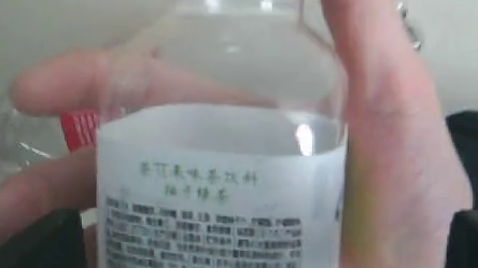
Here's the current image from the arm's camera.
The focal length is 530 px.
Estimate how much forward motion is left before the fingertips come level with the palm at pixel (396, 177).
Around 2.3 cm forward.

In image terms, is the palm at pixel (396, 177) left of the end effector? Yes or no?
no

